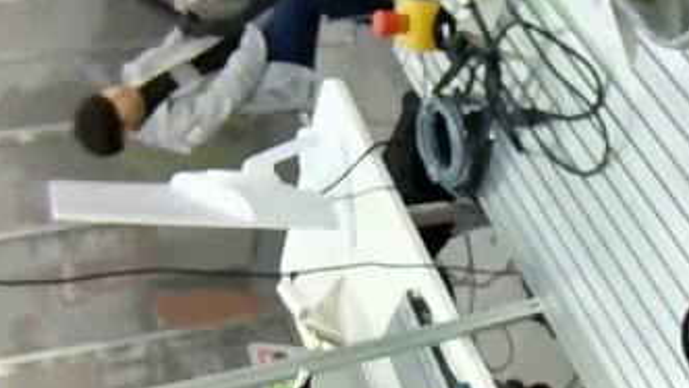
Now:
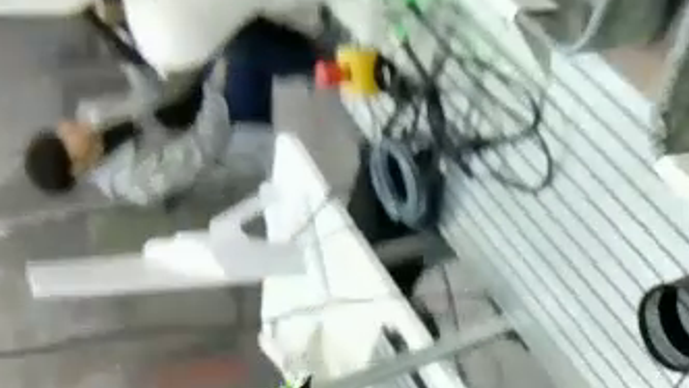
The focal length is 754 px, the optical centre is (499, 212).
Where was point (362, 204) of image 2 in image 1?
[399, 157]
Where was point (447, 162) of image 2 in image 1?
[497, 131]
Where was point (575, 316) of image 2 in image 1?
[610, 310]
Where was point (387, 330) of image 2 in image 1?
[411, 297]
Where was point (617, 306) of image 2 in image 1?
[655, 307]
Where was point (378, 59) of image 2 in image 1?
[440, 13]
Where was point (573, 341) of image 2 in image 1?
[604, 335]
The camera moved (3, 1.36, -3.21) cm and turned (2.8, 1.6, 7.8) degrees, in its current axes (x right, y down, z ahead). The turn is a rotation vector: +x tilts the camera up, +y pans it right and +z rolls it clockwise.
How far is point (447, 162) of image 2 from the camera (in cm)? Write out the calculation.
In image 1: (497, 131)
Lens distortion: small
With the camera's turn undone = (497, 131) rotated by (-2.8, -1.6, -7.8) degrees = (468, 170)
Disparity in x = 468 - 447 = 21 px
Pixels from centre = 468 - 499 = -31 px
Depth = (focal length * move right - pixels from centre * move ahead) / disparity = (754 * 3 - (-31) * (-3.21)) / 21 = (2262 - 99.51) / 21 = 2162.49 / 21 = 103.0 cm
